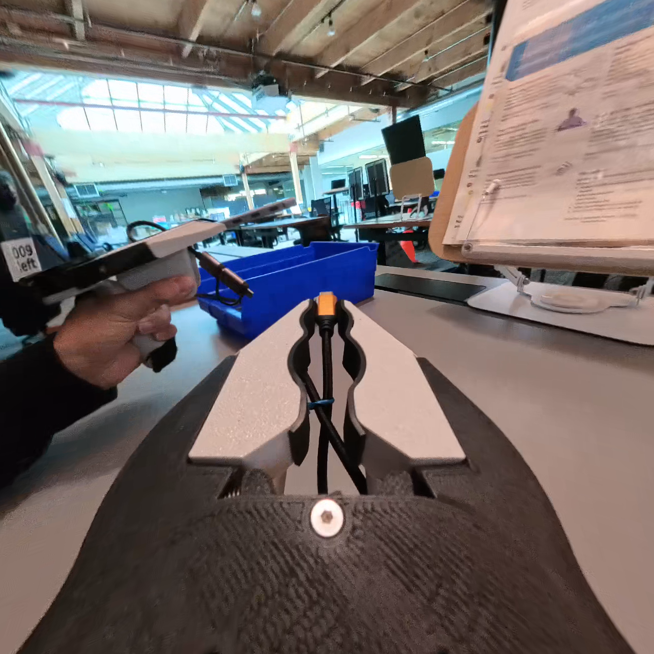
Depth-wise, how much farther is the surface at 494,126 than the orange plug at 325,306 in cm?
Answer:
22.4 cm
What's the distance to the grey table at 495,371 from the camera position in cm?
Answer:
28.7 cm
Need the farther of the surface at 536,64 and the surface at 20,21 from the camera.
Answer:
the surface at 20,21
